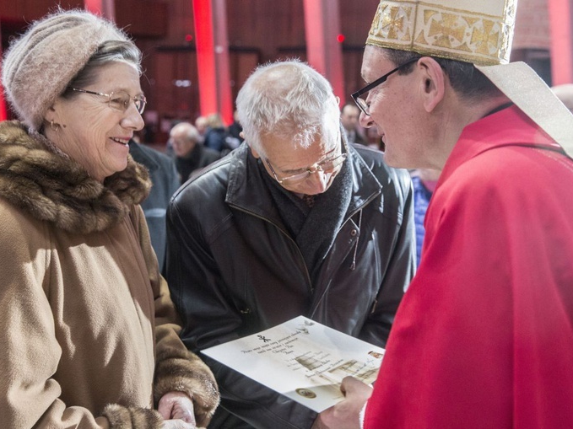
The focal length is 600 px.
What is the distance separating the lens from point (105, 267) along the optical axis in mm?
1524

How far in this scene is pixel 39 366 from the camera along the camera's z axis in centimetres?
130

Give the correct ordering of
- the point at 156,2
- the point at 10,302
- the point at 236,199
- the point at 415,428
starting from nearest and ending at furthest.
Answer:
the point at 415,428
the point at 10,302
the point at 236,199
the point at 156,2

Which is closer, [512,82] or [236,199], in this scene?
[512,82]

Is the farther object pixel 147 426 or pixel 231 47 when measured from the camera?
pixel 231 47

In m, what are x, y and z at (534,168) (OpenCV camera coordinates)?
(0.40, -0.07, 0.97)

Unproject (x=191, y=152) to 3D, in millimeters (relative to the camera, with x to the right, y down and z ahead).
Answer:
(-962, -627, 6160)

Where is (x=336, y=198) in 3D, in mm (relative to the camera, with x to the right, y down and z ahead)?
(156, -50, 1888)

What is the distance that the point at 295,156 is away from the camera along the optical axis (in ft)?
5.90

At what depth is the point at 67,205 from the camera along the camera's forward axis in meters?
1.43

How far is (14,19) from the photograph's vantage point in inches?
329

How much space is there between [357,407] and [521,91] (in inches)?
30.1

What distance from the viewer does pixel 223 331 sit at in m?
1.83

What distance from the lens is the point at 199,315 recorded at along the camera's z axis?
183cm

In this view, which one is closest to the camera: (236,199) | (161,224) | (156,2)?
(236,199)

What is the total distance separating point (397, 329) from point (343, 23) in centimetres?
998

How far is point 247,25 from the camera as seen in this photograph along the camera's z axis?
1092 cm

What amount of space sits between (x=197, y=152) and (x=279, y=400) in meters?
4.71

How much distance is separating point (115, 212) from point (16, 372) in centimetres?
47

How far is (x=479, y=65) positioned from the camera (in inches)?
47.0

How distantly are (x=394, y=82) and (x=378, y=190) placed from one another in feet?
2.39

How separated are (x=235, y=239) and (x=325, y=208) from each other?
0.97 feet
